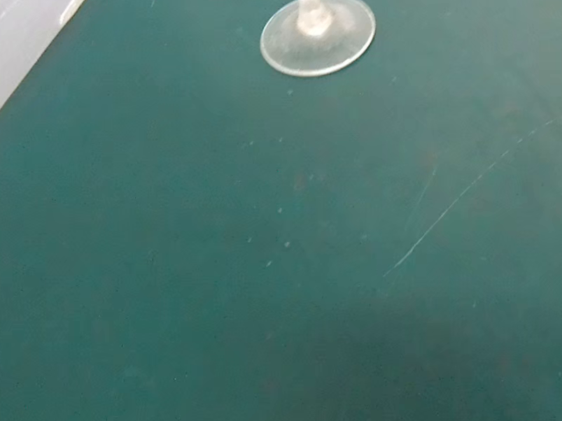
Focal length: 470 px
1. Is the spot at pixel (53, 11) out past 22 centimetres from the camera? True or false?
True.
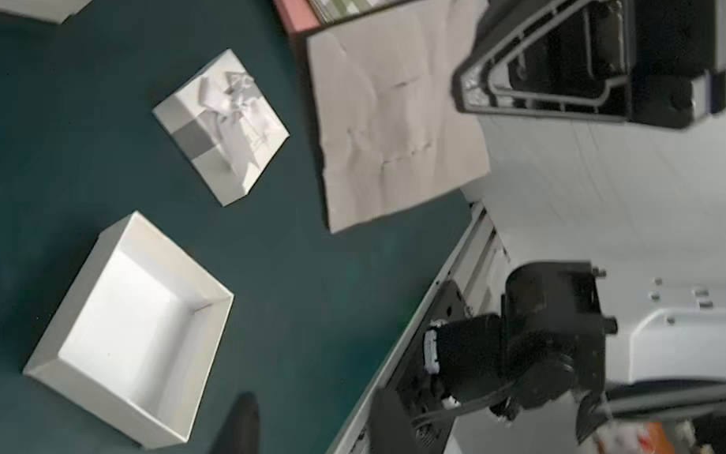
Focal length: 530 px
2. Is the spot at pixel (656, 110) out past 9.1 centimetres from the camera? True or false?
True.
